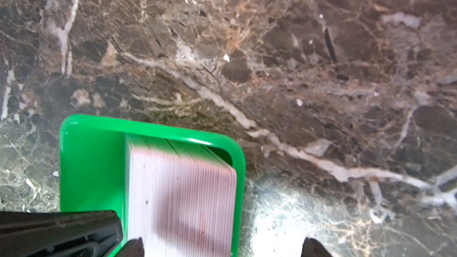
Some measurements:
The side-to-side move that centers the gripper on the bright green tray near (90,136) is 7 cm left.
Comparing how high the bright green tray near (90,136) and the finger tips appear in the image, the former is higher.
